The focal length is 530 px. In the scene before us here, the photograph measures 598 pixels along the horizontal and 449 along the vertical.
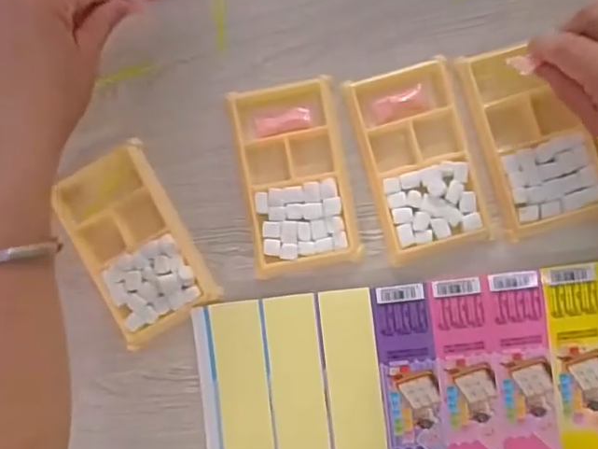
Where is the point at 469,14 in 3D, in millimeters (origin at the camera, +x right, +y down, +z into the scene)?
(126, -155, 386)

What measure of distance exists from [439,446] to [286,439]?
0.357ft

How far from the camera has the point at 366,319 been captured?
374 millimetres

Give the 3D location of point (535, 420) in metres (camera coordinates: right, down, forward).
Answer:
(0.167, 0.139, 0.364)

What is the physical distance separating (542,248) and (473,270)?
0.164 feet

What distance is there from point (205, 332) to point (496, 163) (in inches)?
9.53

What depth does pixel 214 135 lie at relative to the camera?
40.5 cm

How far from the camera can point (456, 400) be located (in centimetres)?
36.8

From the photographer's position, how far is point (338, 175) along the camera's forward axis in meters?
0.378

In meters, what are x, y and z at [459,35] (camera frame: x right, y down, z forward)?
(0.118, -0.138, 0.385)

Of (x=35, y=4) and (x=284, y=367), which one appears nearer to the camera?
(x=35, y=4)

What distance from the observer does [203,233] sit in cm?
39.9

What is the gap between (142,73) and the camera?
410mm

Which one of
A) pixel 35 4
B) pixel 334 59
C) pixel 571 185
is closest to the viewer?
pixel 35 4

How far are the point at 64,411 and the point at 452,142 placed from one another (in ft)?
0.995

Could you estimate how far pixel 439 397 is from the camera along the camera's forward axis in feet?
1.209

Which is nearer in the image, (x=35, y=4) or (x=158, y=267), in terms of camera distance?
(x=35, y=4)

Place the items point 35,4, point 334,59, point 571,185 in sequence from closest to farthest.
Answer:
point 35,4 → point 571,185 → point 334,59

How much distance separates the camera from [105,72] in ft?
1.344

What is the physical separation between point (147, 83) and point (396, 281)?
0.782 feet

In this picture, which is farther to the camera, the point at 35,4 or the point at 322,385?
the point at 322,385

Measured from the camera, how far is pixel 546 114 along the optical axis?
1.260 ft

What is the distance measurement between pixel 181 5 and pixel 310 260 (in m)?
0.214
